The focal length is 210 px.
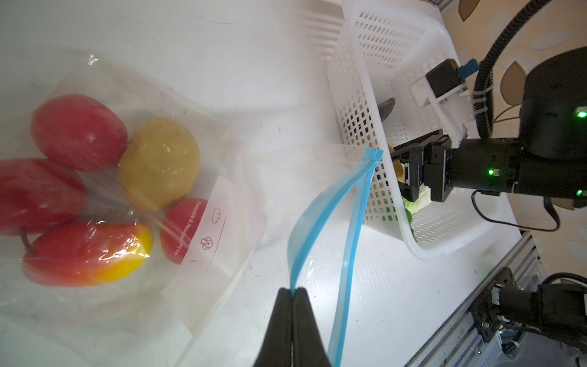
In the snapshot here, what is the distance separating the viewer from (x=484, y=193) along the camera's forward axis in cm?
23.5

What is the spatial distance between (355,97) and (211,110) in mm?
199

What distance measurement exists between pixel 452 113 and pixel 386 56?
214 mm

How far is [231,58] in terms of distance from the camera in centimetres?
29.7

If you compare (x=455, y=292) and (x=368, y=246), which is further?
(x=455, y=292)

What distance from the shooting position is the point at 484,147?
0.218m

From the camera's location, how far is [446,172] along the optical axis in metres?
0.235

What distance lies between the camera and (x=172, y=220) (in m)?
0.201

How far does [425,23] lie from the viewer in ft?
1.167

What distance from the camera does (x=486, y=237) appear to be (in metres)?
0.501

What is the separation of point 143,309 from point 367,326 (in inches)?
11.67

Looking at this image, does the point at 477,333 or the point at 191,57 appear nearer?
the point at 191,57

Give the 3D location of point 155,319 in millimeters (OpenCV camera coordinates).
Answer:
(-138, 128, 205)

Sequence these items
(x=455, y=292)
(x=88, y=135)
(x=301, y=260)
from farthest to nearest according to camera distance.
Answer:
(x=455, y=292), (x=88, y=135), (x=301, y=260)

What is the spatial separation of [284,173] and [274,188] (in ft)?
0.090

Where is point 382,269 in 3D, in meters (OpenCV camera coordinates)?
(0.150, 0.135, 0.341)

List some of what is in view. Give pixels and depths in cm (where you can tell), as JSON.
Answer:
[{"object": "clear zip-top bag", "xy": [219, 242]}, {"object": "brown potato", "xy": [160, 162], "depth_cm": 19.2}, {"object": "tabletop", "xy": [396, 302], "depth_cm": 34.1}, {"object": "red-yellow fruit", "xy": [86, 254], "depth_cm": 15.6}]

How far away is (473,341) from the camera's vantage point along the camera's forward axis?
15.82 inches
